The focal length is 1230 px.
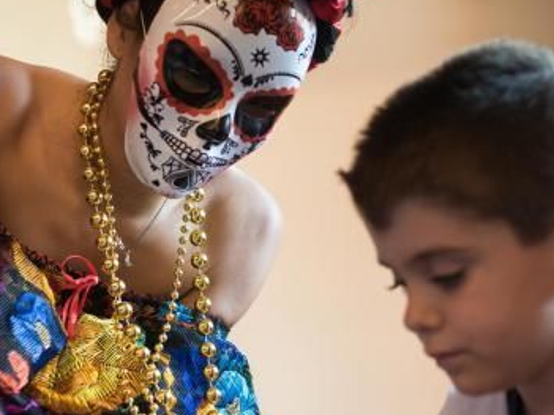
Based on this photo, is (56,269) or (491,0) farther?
(491,0)

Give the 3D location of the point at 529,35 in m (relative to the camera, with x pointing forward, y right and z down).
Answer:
(2.68, 0.53, -0.36)

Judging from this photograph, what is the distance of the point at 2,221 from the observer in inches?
53.2

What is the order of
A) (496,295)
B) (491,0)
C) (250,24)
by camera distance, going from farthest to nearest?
(491,0), (250,24), (496,295)

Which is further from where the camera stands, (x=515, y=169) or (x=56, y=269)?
(x=56, y=269)

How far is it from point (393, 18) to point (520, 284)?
184cm

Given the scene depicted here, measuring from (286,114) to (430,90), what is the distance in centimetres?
169

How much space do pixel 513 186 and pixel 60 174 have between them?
0.61m

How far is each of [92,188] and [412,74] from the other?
1.44 m

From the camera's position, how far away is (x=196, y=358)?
139 cm

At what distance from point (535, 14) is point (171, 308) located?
5.02 ft

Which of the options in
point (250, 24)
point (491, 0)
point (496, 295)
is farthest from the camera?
point (491, 0)

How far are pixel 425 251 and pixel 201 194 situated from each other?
55cm

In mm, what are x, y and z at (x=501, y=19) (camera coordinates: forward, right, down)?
(2688, 477, -400)

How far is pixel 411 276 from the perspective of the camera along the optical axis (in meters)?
0.96

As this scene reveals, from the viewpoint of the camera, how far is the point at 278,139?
8.93 ft

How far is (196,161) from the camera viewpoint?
52.6 inches

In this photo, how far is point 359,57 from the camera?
271cm

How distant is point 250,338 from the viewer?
2.73 m

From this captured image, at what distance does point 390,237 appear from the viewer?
976mm

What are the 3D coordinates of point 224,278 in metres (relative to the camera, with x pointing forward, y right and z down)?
(1.48, -0.06, 0.09)

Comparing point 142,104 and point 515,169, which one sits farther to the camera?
point 142,104

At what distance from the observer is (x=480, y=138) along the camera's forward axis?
0.97m
